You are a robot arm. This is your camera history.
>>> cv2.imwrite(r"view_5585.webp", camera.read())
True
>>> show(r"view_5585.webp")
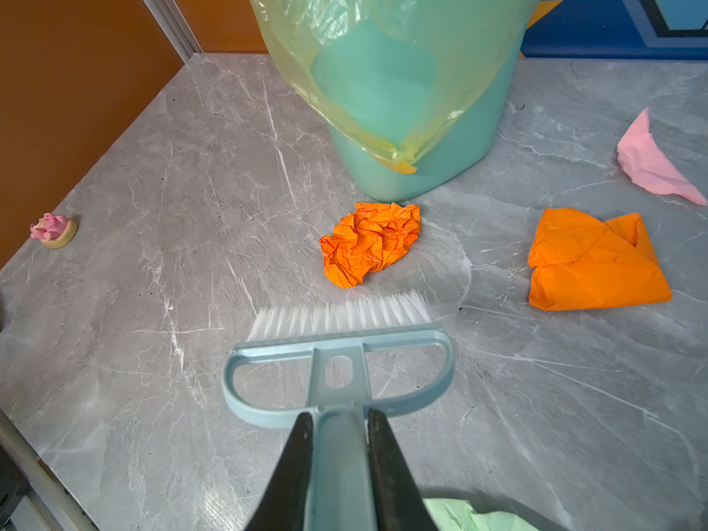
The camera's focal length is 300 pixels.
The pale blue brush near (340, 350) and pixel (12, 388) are 531 millimetres apart.
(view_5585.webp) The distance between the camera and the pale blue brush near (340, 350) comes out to 133 millimetres.
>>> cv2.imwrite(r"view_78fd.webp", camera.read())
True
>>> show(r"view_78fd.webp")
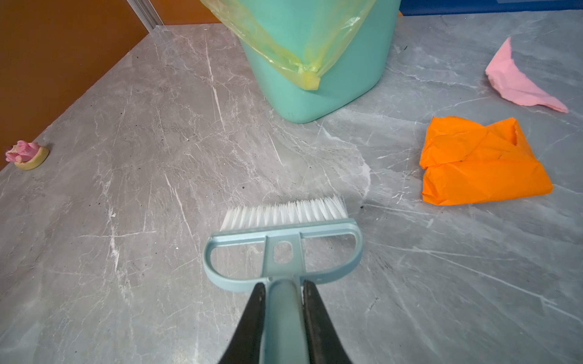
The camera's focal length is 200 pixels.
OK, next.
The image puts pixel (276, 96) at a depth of 276 millimetres.
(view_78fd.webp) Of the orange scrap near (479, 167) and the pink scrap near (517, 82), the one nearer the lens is the orange scrap.
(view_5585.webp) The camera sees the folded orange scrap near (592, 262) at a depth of 277 millimetres.
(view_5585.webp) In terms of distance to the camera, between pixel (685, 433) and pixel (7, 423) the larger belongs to pixel (7, 423).
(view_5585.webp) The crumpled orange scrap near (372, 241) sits 341 millimetres from the camera.
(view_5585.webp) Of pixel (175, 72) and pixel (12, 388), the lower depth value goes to pixel (12, 388).
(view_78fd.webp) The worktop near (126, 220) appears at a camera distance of 300 millimetres.
